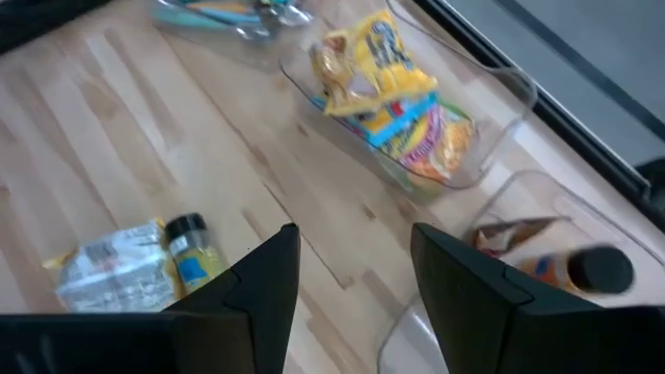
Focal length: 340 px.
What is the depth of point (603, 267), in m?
0.291
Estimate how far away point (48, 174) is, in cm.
43.6
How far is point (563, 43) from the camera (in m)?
1.603
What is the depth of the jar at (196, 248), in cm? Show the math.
Actual span: about 4.5 cm
Endpoints: (174, 260), (212, 240)
Span in the image = sqrt((212 - 174)^2 + (260 - 240)^2) = 43 px
Depth = focal length * actual span / span in the image = 340 * 4.5 / 43 = 35.6 cm
